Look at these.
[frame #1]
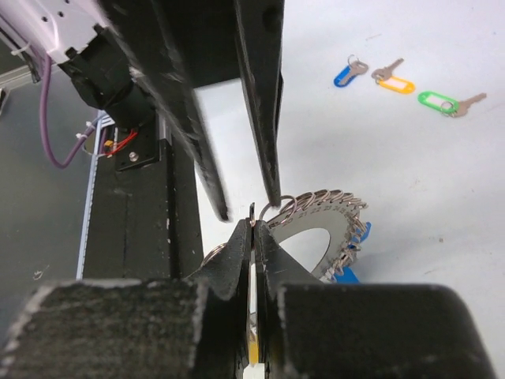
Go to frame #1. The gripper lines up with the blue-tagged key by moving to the right.
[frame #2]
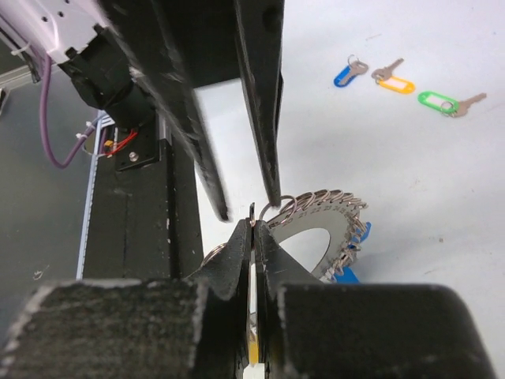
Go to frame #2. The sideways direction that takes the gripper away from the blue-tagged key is left.
